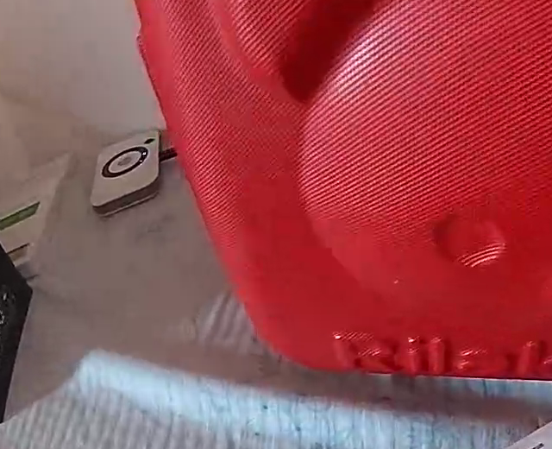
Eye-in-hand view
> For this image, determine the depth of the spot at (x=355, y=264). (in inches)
5.9
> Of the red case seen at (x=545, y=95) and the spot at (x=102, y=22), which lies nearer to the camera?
red case seen at (x=545, y=95)
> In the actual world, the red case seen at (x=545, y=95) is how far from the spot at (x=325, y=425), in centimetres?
17.2
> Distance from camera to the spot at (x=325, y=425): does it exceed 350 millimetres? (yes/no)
no
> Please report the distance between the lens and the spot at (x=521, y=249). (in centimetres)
12.3
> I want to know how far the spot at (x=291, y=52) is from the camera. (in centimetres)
11.6
